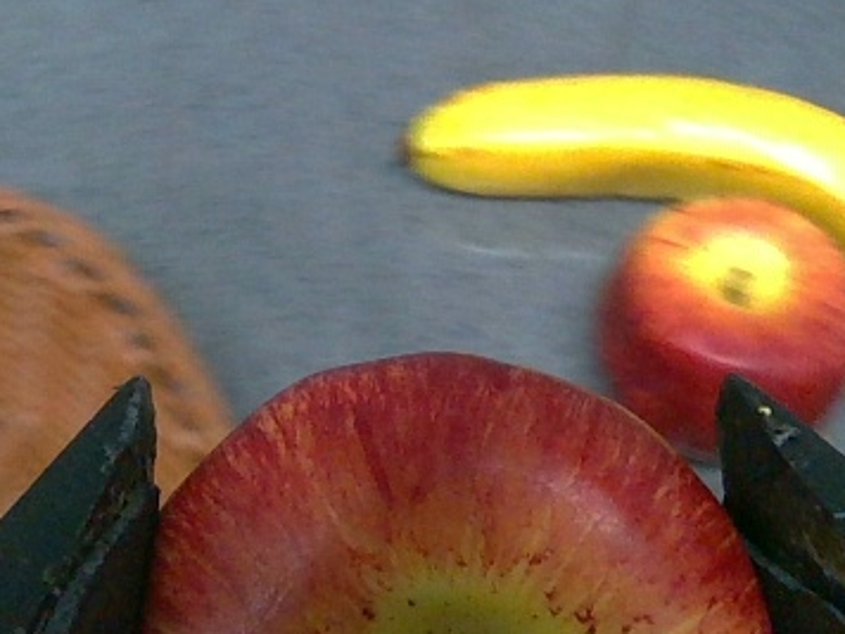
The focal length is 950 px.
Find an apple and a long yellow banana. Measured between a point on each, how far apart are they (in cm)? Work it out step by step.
Apple: pixel (440, 549), depth ≈ 8.0 cm
Long yellow banana: pixel (556, 136), depth ≈ 31.7 cm
Difference across the image ≈ 8.3 cm
Depth difference = 31.7 − 8.0 = 23.7 cm
Straight-line distance = √(difference across the image² + depth difference²) = √(8.3² + 23.7²) = 25.1 cm
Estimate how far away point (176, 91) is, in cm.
38.2
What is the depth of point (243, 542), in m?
0.083
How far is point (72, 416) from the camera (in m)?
0.253
